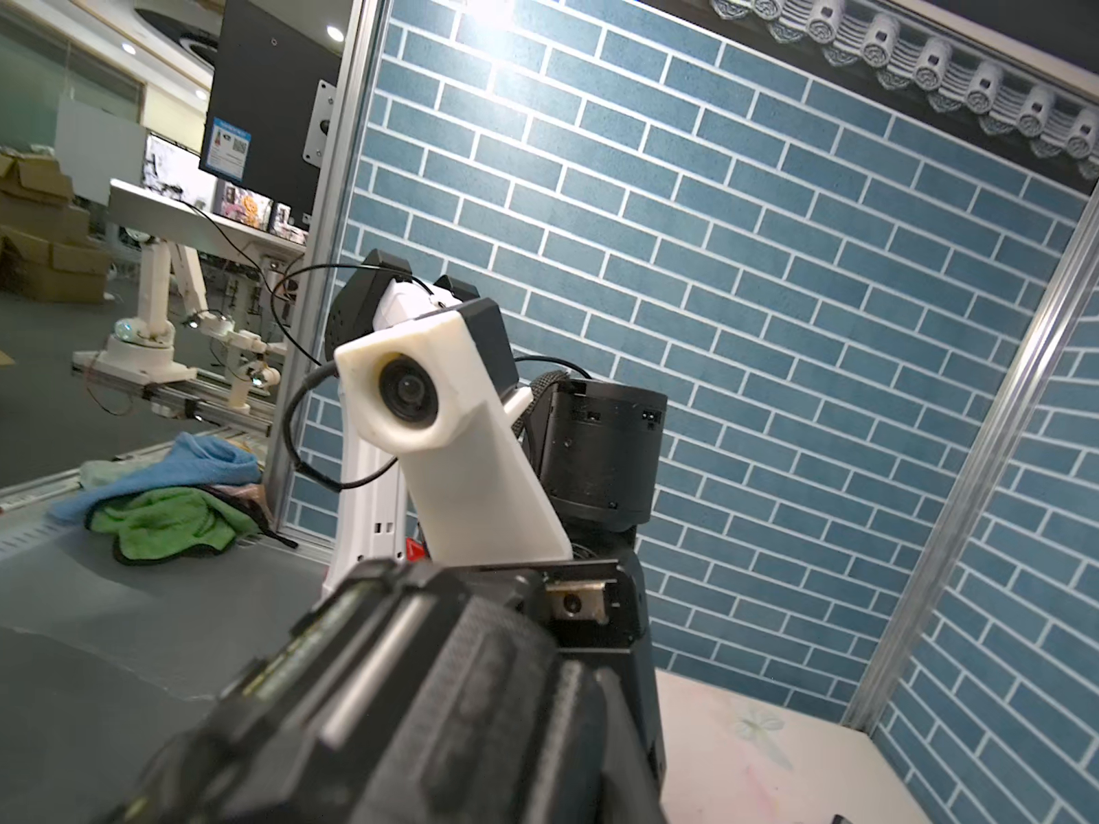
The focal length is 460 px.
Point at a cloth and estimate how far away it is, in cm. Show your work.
Position in the image: (163, 522)
Edge pixels: (168, 488), (178, 555)
Span in pixels = sqrt((178 - 168)**2 + (555 - 488)**2) = 68 px
Real span ~ 8.3 cm
Distance = focal length * real span / span in pixels = 460 * 8.3 / 68 = 56.1 cm
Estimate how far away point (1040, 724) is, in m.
0.56
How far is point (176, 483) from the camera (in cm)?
61.5
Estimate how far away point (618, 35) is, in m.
0.61
